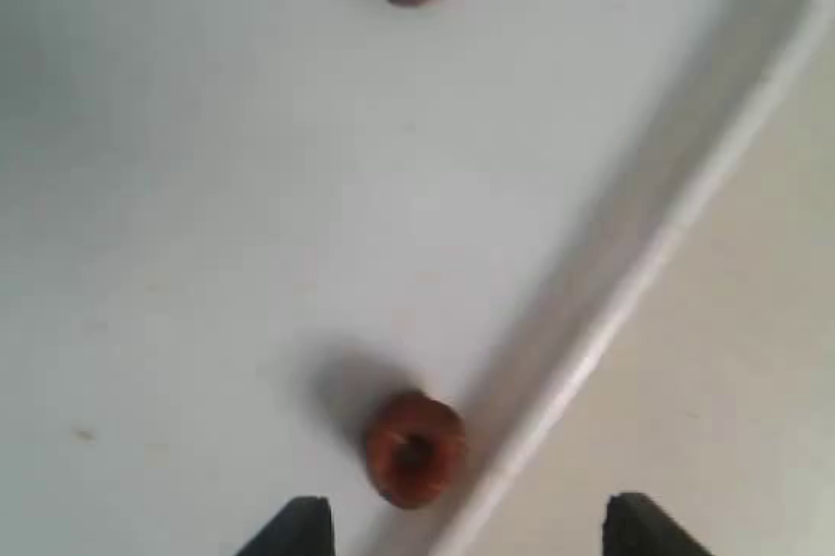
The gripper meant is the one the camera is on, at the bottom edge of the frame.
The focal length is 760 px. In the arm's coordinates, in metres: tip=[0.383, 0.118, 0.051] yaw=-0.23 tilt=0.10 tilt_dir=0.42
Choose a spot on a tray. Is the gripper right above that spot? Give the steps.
Tray: at (265, 214)
Where the gripper would land: (446, 414)
Error right in the image ≈ -0.040 m
Error up in the image ≈ 0.044 m
Image right, in the arm's axes = (cos(yaw), sin(yaw)) = (cos(-0.23), sin(-0.23)) = (0.974, -0.228)
Image up, in the arm's axes = (-sin(yaw), cos(yaw)) = (0.228, 0.974)
Move = error right · image right + error up · image up = -0.040 · (0.974, -0.228) + 0.044 · (0.228, 0.974) = (-0.029, 0.052) m
New position = tip + move = (0.383, 0.118) + (-0.029, 0.052) = (0.354, 0.170) m
Distance to move = √((-0.029)² + 0.052²) = 0.060 m
Lined up (within 0.02 m)? 0.060 ≥ 0.02, so no
